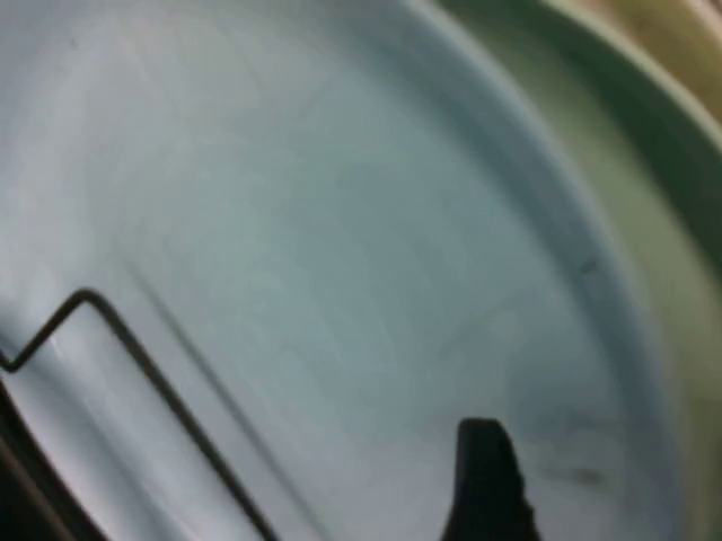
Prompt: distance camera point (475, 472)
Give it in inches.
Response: 3.7in

